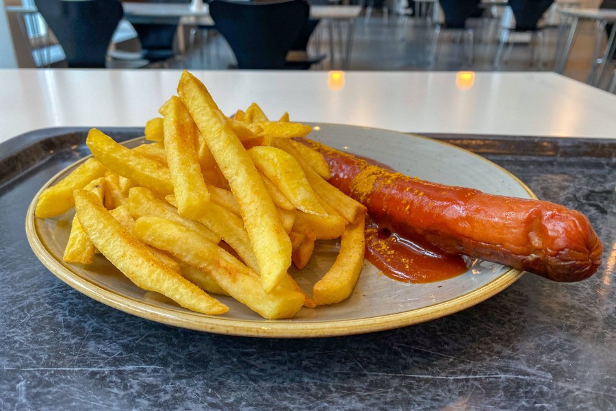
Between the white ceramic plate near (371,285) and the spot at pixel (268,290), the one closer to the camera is the spot at pixel (268,290).
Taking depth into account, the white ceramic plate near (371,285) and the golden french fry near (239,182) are 9 cm apart.
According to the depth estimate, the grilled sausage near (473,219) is 33 cm from the camera.
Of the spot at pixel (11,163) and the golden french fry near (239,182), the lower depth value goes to the golden french fry near (239,182).
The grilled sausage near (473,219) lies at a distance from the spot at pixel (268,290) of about 11 cm.
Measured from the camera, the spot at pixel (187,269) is 33 cm away.
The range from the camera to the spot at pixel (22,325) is 32 cm.
